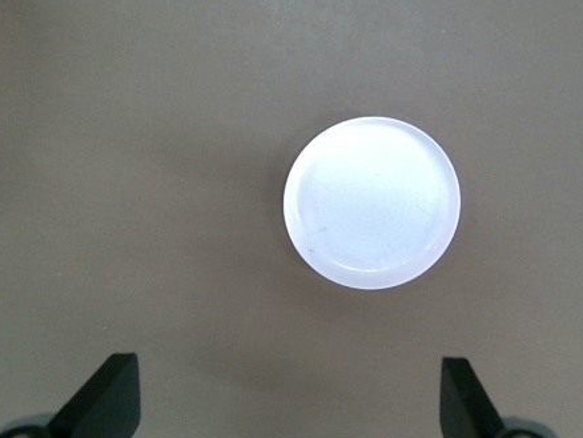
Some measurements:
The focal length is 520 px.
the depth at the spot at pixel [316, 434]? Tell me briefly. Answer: 63.0 centimetres or so.
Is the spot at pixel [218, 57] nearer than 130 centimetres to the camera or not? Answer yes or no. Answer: Yes.
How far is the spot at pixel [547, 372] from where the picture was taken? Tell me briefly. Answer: Around 59.2 centimetres.
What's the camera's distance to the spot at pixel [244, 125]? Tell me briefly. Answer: It's about 54.4 centimetres away.
